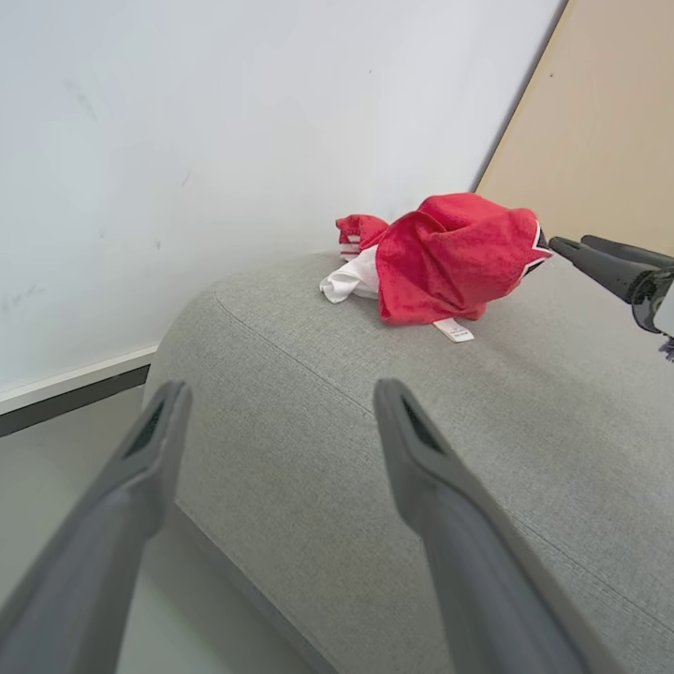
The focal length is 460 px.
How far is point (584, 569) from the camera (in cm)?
28.5
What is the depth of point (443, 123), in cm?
110.8
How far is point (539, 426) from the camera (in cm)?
35.2
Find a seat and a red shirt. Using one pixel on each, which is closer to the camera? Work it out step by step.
Seat: pixel (514, 450), depth: about 33.3 cm
Red shirt: pixel (449, 256), depth: about 40.5 cm
Compare the depths: 33.3 < 40.5
Answer: seat
